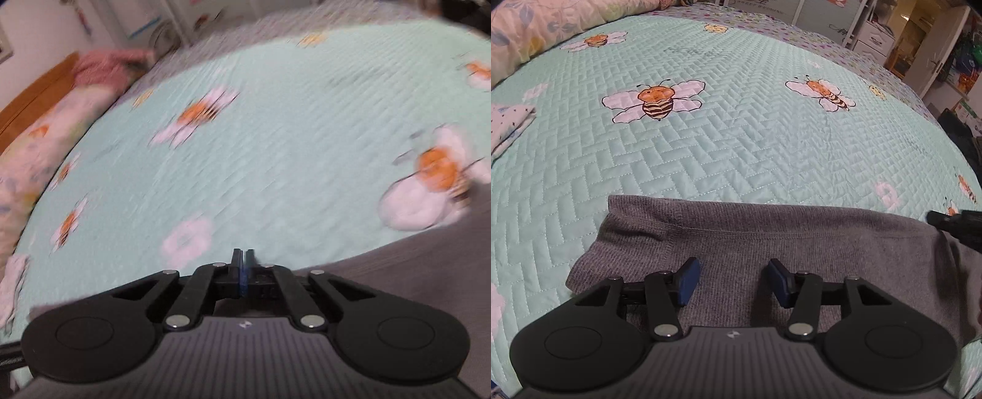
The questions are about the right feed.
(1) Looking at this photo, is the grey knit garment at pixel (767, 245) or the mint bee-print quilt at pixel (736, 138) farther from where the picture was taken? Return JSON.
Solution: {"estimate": "mint bee-print quilt"}
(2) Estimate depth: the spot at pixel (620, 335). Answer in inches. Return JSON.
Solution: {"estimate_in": 2.1}
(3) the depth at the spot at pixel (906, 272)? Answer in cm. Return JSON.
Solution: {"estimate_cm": 17.1}
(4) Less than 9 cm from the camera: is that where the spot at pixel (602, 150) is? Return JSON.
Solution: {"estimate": false}
